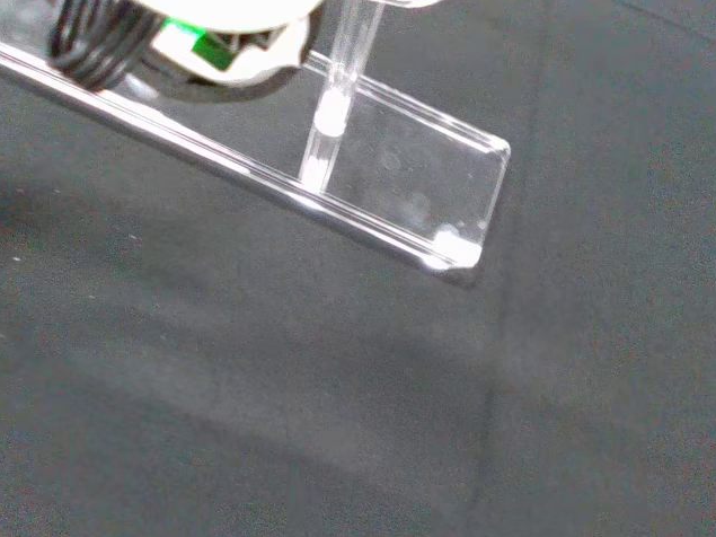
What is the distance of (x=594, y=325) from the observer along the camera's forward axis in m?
0.35

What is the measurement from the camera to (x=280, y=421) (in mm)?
282

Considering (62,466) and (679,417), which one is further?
(679,417)

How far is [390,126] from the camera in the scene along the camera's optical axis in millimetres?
381

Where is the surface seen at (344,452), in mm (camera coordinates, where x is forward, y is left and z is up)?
(282, 6, -76)

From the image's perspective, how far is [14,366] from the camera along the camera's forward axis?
265 mm

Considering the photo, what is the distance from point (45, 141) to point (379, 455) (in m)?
0.21

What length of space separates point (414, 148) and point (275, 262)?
0.11m

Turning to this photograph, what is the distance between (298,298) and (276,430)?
62 mm

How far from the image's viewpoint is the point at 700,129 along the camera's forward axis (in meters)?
0.46

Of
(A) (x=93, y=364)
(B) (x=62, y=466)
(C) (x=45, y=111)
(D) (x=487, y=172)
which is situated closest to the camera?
(B) (x=62, y=466)

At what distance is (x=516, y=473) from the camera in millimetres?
298

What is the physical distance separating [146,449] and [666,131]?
37.1cm

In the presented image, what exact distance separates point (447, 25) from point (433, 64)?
4.1 centimetres

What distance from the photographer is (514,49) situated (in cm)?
45.1

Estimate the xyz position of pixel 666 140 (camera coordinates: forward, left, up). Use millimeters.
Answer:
(443, -197, 82)

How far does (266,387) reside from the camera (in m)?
0.29

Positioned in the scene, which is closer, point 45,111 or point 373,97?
point 45,111

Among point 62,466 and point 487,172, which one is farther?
point 487,172

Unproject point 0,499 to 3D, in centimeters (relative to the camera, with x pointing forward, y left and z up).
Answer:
(24.1, 12.4, -8.0)

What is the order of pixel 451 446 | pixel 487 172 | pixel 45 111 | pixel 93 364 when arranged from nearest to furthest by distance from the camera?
pixel 93 364, pixel 451 446, pixel 45 111, pixel 487 172

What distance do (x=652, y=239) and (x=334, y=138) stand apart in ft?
0.62

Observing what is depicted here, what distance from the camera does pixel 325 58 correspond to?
398mm
